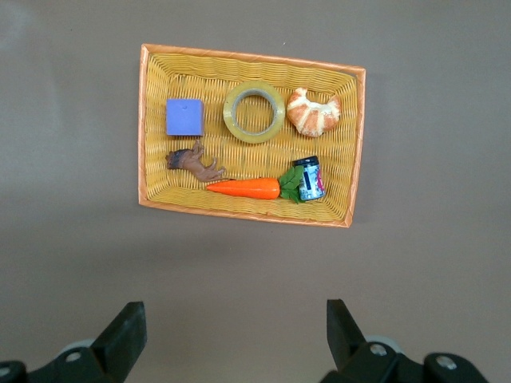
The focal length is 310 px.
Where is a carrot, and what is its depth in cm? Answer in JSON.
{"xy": [258, 187], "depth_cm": 58.6}
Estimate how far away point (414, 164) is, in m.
0.610
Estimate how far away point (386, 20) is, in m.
0.581
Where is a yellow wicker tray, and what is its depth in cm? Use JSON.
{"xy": [174, 72], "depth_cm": 57.5}
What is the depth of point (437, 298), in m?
0.641
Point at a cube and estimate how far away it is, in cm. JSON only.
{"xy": [185, 112], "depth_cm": 53.9}
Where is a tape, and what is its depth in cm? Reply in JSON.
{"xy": [251, 88], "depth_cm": 54.7}
